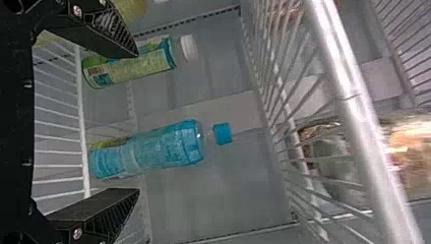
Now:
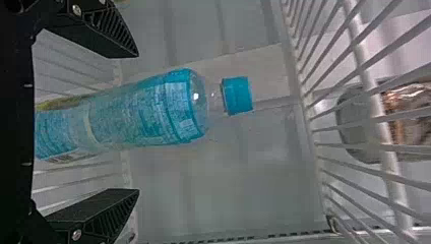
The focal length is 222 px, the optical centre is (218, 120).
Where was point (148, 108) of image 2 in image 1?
[172, 144]
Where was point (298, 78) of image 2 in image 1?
[266, 115]
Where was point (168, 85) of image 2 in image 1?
[183, 131]
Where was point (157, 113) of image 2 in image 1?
[177, 147]
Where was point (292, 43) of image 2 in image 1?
[259, 91]
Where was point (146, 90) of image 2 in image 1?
[170, 133]
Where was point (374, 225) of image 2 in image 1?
[324, 216]
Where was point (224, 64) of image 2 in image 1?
[213, 106]
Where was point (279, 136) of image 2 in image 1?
[255, 157]
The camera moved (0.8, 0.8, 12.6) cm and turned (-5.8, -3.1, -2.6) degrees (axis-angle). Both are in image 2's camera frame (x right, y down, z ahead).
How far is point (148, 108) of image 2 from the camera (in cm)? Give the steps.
Match in image 1: (172, 144)
Lens distortion: small
Corrected for the turn = (172, 144) rotated by (5.8, 3.1, 2.6) degrees = (184, 120)
Shift in x = 184 - 148 = 36 px
Pixels from centre = 184 - 218 = -34 px
Depth = (focal length · move right - pixels from centre · move ahead) / shift = (222 · 0.8 - (-34) · 12.6) / 36 = (177.6 - (-428.4)) / 36 = 606 / 36 = 16.8 cm
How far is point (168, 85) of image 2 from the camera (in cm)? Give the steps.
Match in image 1: (183, 131)
Lens distortion: small
Corrected for the turn = (183, 131) rotated by (5.8, 3.1, 2.6) degrees = (195, 107)
Shift in x = 195 - 168 = 27 px
Pixels from centre = 195 - 218 = -23 px
Depth = (focal length · move right - pixels from centre · move ahead) / shift = (222 · 0.8 - (-23) · 12.6) / 27 = (177.6 - (-289.8)) / 27 = 467.4 / 27 = 17.3 cm
